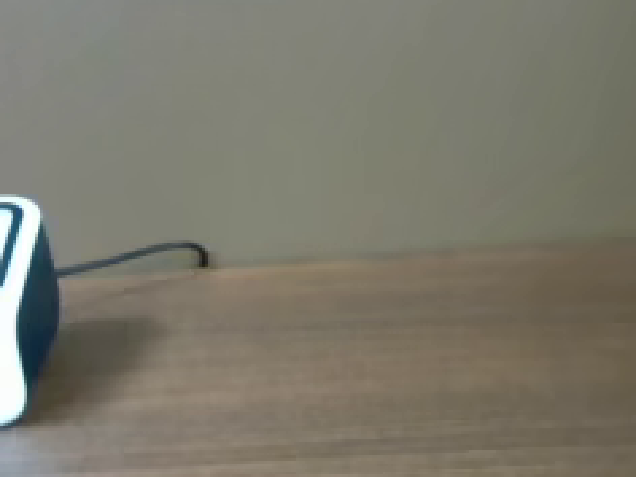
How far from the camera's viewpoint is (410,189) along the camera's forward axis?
0.61 meters

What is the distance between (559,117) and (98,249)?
335 mm

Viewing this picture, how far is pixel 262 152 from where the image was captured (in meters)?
0.61

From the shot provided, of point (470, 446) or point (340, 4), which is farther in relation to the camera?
point (340, 4)

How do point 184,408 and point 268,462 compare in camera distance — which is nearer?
point 268,462

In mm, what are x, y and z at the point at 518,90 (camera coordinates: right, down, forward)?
(136, -99, 579)

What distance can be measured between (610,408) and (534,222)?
0.711ft

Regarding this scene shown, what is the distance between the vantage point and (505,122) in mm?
589

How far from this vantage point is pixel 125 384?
1.665 feet

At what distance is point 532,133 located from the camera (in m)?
0.59

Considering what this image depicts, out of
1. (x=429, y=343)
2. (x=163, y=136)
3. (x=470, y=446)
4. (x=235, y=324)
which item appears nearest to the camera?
(x=470, y=446)

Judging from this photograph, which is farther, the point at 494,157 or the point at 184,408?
the point at 494,157

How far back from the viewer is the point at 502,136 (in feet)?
1.95

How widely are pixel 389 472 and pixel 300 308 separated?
0.18m

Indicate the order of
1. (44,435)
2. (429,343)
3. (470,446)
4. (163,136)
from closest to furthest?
(470,446)
(44,435)
(429,343)
(163,136)

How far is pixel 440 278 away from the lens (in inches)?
22.95

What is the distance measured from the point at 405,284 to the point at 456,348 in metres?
0.10

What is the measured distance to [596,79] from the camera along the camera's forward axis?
572 mm

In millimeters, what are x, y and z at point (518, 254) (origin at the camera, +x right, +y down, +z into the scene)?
(143, 11, 606)

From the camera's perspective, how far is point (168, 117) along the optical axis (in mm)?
607

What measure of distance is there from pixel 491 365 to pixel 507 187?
0.569ft

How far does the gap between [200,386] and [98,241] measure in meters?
0.19

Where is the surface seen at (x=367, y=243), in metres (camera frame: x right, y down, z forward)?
(0.038, 0.004, 0.633)
